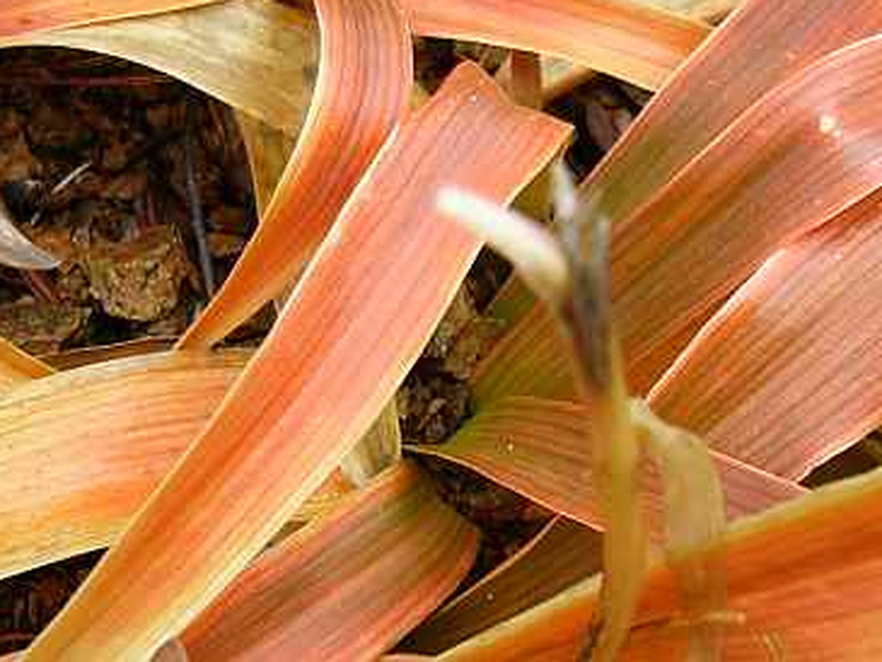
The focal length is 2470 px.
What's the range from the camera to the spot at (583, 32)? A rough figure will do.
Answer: 21 in
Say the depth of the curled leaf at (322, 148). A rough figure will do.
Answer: 20 in
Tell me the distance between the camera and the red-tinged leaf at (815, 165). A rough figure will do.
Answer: 20 in
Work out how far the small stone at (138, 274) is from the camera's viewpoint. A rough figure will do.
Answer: 21 in
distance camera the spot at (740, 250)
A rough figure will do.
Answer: 20 in
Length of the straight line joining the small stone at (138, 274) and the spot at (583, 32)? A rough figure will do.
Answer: 4 in
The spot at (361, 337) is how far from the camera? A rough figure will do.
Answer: 18 in
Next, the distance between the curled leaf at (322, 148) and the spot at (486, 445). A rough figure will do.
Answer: 3 in
